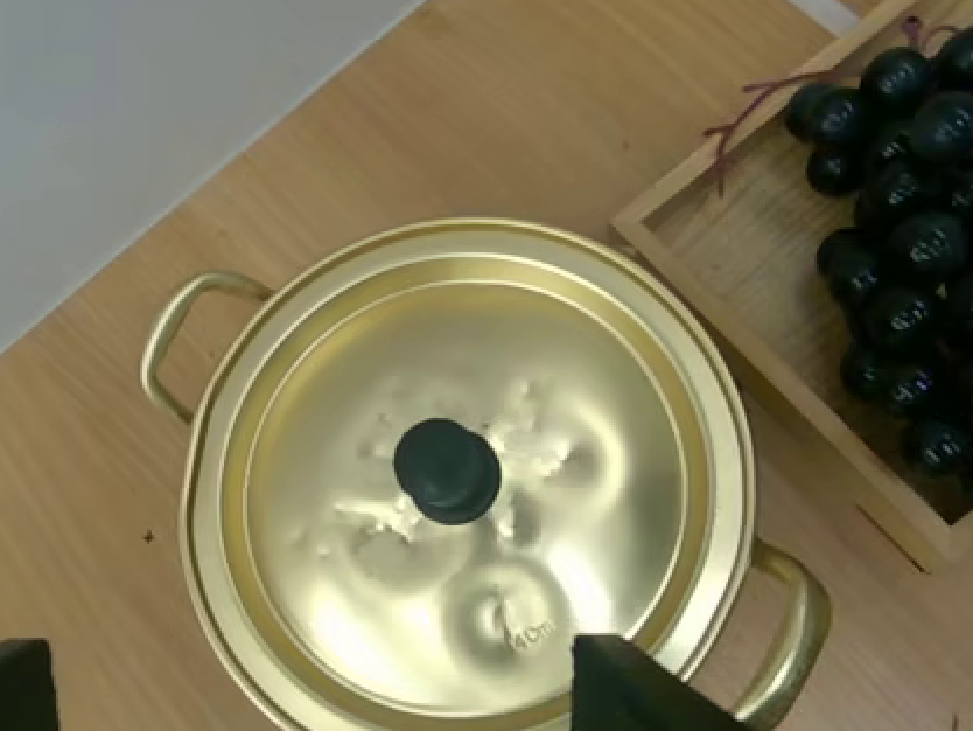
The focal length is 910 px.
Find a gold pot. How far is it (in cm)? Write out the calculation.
Location: (395, 568)
Opposite edges: (185, 568), (749, 441)
Size in pixels = sqrt((749 - 185)^2 + (568 - 441)^2) = 578 px
True size ≈ 17.0 cm
Distance from the camera = focal length * true size / size in pixels = 910 * 17.0 / 578 = 26.8 cm
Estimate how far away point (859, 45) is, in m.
0.328
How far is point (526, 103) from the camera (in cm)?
37.8
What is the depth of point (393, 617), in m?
0.265
